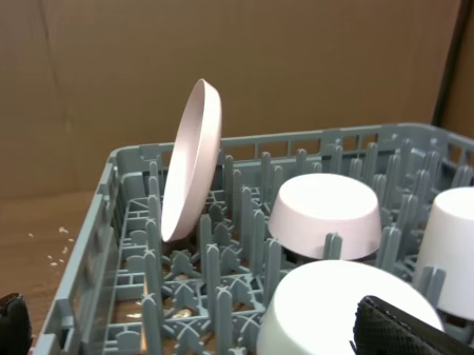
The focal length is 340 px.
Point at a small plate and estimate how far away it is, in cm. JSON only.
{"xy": [199, 143], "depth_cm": 29.9}
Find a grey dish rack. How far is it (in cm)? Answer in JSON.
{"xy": [412, 159], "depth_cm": 52.9}
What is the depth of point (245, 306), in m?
0.334
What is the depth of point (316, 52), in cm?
56.8
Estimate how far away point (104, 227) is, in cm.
36.1
